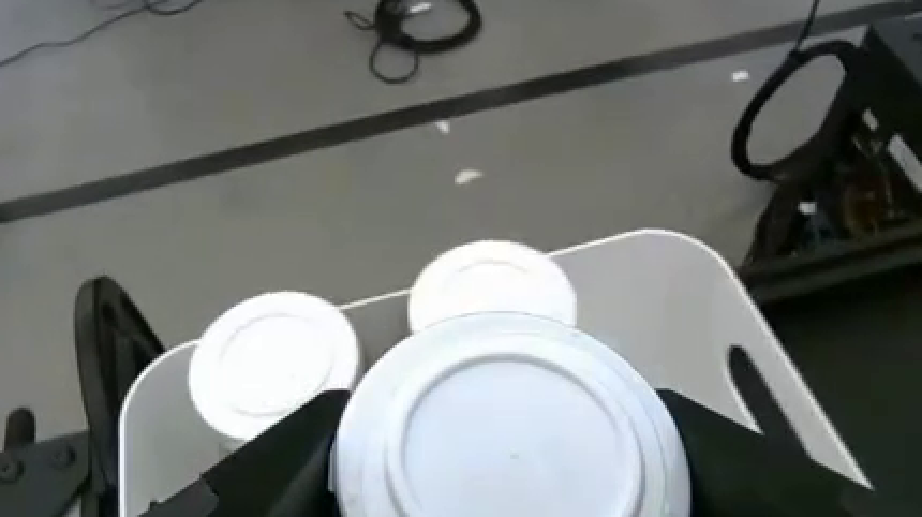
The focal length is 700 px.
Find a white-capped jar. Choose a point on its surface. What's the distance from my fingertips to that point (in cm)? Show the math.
Where the fingertips would meet: pixel (494, 433), depth ≈ 11.0 cm
White-capped jar: pixel (513, 483), depth ≈ 8.6 cm
Ahead = object depth − fingertip depth = 8.6 − 11.0 = -2.4 cm
Right of the fingertips ≈ 0.0 cm
Down from the fingertips ≈ 0.2 cm
Total distance = √(ahead² + right² + down²) = √((-2.4)² + 0.0² + 0.2²) = 2.4 cm
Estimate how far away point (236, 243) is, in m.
1.47
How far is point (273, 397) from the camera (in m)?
0.17
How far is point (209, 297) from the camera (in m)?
1.39
